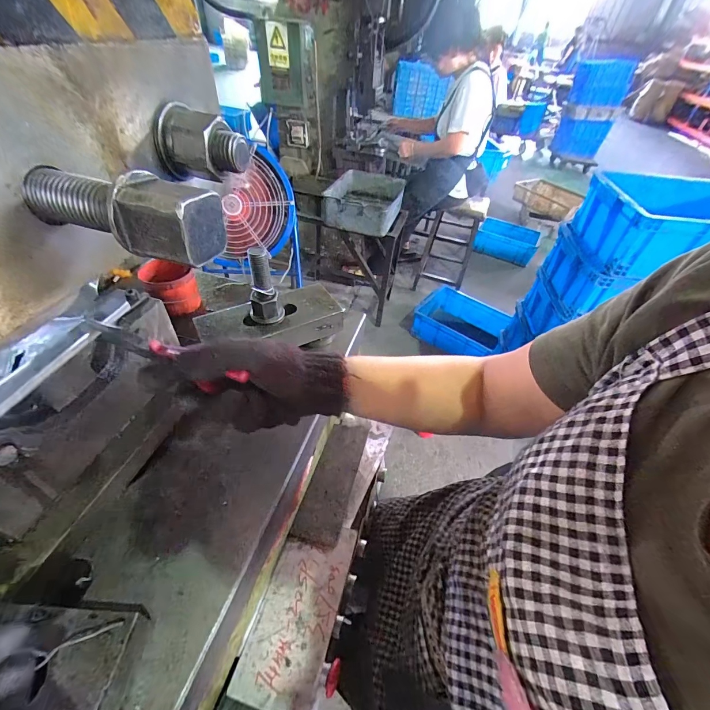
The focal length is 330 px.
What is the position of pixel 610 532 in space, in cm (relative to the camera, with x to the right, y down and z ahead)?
(13.6, 9.5, 17.9)

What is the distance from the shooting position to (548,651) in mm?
158

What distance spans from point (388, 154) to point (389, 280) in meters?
0.71

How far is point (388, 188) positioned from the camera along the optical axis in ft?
5.95

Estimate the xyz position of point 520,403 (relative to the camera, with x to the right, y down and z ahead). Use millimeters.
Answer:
(168, 49, 340)

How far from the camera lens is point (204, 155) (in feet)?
0.71

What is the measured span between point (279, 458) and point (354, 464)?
0.19 meters

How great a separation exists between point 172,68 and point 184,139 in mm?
48

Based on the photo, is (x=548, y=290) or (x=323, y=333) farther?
(x=548, y=290)

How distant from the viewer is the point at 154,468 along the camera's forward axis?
0.38 metres

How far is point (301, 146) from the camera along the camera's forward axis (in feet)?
6.42

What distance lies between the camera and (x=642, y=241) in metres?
0.86

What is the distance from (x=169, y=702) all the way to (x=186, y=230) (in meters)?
0.35

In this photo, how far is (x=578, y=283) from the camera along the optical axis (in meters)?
1.04

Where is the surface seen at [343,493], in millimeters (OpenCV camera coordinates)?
(-19, 219, 530)

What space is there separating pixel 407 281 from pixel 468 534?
2173mm

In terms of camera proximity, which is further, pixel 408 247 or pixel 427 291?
pixel 408 247

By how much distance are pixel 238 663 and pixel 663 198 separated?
5.317ft

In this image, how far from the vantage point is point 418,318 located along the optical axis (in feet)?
6.24

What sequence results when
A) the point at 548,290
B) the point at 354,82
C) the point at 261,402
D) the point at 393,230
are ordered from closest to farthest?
the point at 261,402 < the point at 548,290 < the point at 393,230 < the point at 354,82

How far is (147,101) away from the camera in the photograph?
205 mm

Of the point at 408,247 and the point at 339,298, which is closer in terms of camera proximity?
the point at 339,298

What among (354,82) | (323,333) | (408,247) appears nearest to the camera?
(323,333)
